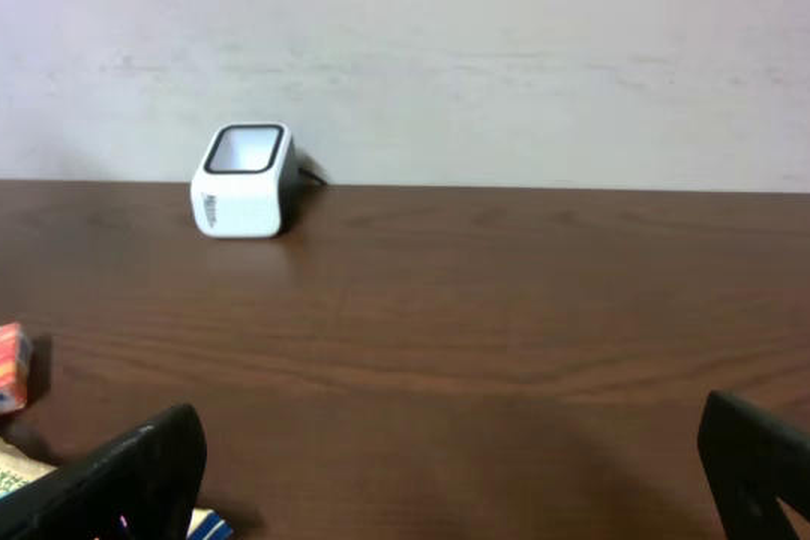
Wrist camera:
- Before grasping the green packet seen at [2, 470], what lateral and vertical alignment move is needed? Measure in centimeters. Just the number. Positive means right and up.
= [-19.8, -10.1]
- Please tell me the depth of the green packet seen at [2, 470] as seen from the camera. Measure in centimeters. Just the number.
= 21.7
